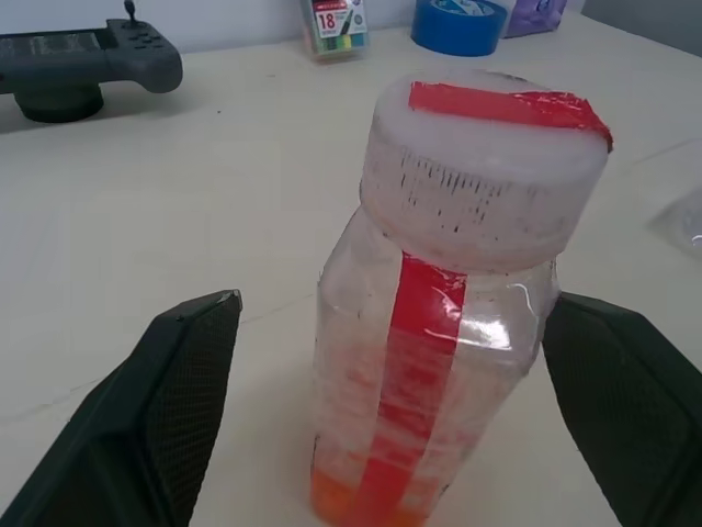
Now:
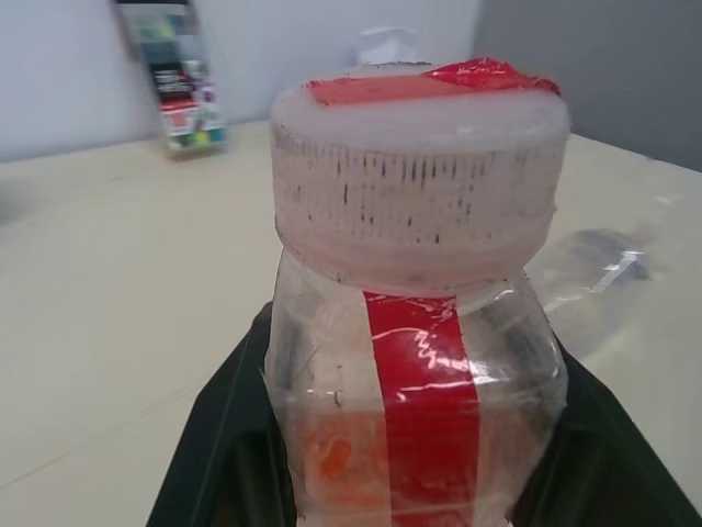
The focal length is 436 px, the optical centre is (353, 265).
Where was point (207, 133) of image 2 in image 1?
[351, 37]
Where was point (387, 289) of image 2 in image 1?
moved
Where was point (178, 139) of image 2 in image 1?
[323, 42]
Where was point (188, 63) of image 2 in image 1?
out of view
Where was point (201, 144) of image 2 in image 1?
[344, 48]
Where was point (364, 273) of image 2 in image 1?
moved
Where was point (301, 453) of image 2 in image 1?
moved
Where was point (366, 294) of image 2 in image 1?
moved
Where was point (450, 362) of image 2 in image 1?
moved
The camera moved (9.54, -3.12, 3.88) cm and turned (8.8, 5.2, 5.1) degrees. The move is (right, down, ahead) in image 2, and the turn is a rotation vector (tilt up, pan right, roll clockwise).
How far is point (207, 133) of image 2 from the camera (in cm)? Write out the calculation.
Match in image 1: (351, 37)
Lens distortion: small
Corrected for the turn = (351, 37) rotated by (-8.8, -5.2, -5.1) degrees = (296, 118)
Shift in x = 296 - 207 = 89 px
Pixels from centre = 296 - 353 = -57 px
Depth = (focal length · move right - pixels from centre · move ahead) / shift = (436 · 9.54 - (-57) · 3.88) / 89 = (4159.44 - (-221.16)) / 89 = 4380.6 / 89 = 49.2 cm
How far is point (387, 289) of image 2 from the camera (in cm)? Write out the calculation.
Match in image 1: it moved, so can't triangulate
Depth ≈ 6.1 cm
